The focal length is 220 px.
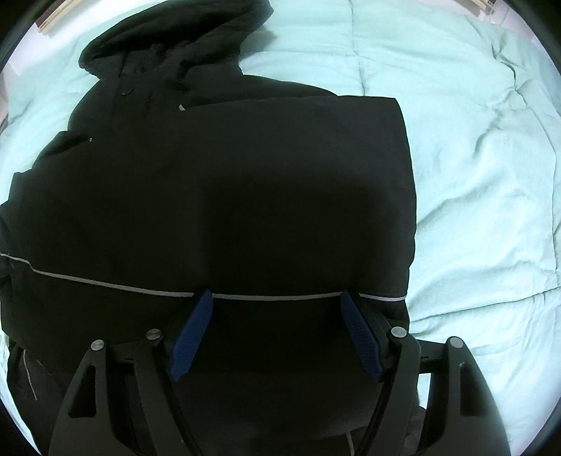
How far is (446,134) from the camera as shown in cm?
17.9

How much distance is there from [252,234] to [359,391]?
123 mm

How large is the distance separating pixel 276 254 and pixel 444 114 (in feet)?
0.932

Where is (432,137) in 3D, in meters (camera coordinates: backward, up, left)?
(-0.181, 0.110, -0.172)

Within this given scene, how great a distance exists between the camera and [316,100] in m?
0.126

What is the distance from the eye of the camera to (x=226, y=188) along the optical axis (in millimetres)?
123

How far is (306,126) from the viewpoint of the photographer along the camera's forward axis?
124 mm

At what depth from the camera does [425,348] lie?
0.215 feet

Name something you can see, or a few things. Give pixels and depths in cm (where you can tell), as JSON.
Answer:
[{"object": "jacket", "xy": [228, 175], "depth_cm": 12.4}, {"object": "bedspread", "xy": [473, 175]}]

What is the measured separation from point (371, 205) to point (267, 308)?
86 millimetres

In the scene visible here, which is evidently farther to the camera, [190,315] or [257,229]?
[257,229]

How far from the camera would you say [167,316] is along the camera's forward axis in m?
0.118

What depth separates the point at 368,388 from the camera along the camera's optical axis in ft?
0.338

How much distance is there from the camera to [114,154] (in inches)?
5.17

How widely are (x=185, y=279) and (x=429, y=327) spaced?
0.649ft

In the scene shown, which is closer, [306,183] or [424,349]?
[424,349]

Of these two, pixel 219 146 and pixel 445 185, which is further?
pixel 445 185

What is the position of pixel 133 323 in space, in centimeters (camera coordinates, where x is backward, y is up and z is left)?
(-11.7, -6.5, 10.7)
